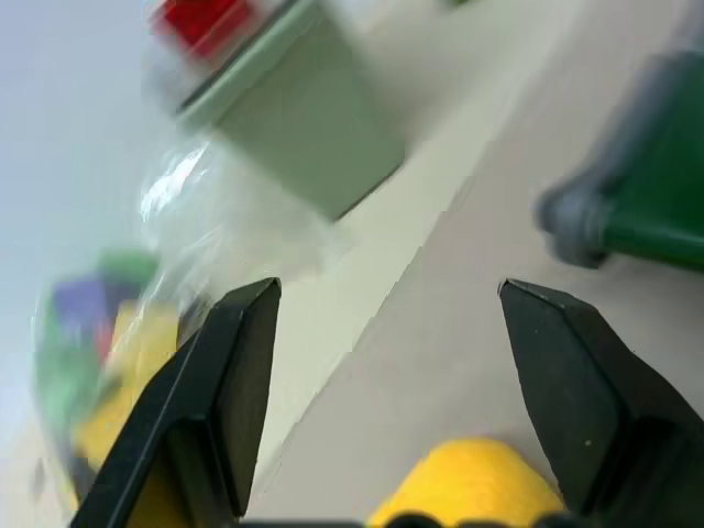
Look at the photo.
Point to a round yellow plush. column 462, row 484
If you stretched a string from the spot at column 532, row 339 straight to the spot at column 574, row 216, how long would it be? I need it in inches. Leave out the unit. 3.8
